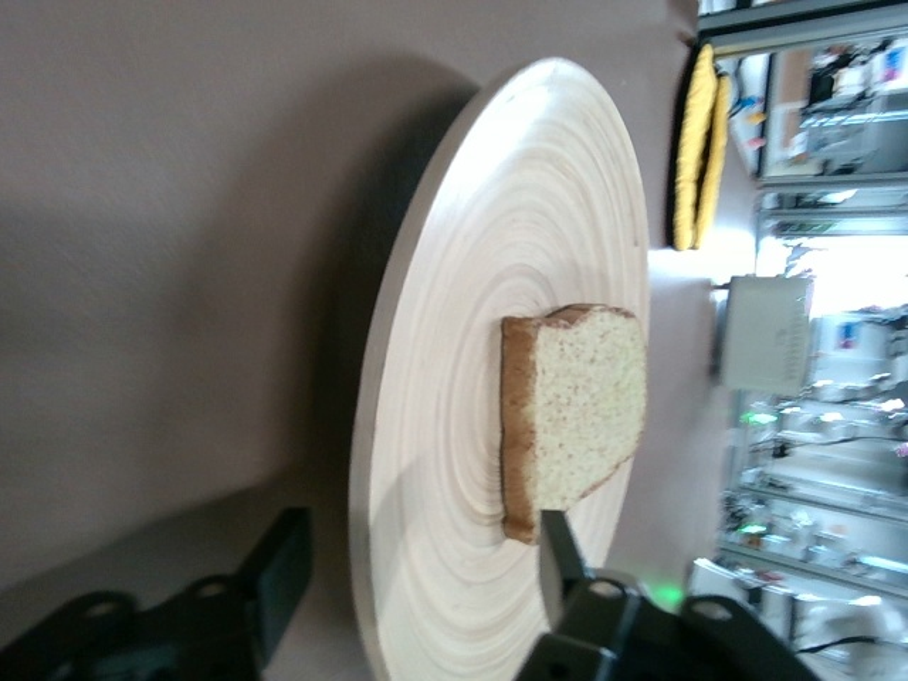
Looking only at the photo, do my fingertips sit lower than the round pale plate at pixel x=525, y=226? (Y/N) Y.
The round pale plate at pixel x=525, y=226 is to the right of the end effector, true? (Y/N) Y
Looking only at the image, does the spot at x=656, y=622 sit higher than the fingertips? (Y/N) N.
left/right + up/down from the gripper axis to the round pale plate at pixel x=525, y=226 4.2 centimetres to the right, then 11.0 centimetres up.
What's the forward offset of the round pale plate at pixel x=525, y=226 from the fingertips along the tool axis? Approximately 10.4 centimetres.
